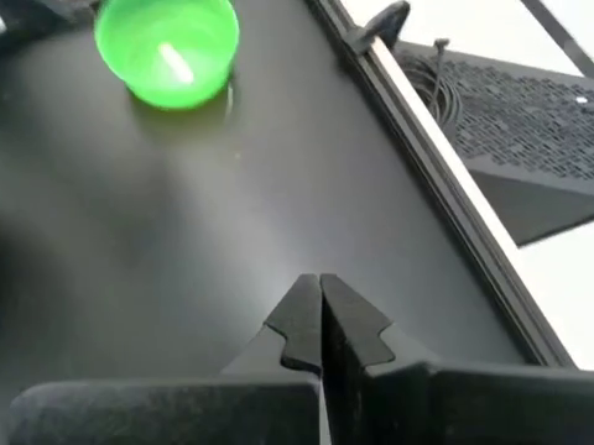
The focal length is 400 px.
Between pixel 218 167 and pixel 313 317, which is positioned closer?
pixel 313 317

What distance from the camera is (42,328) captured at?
0.945 feet

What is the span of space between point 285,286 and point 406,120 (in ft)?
0.638

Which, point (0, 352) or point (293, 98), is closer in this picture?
point (0, 352)

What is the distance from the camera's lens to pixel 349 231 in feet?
1.133

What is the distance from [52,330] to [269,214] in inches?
7.51

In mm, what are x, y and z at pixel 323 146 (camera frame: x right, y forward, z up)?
(24, 370, 70)

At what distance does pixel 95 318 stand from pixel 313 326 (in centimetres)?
27.7

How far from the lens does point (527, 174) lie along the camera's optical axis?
0.602m

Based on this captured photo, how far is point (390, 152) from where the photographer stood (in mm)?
376

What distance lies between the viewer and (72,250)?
1.017 ft

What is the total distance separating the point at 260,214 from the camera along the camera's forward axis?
340 mm

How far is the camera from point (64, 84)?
362 mm

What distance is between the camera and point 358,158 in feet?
1.214

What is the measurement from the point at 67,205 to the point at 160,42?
173 millimetres

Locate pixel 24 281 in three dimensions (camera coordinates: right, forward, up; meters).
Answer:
(-0.214, 0.297, -0.046)

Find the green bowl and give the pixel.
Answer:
[168, 50]

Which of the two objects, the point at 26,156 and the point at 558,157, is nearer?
the point at 26,156
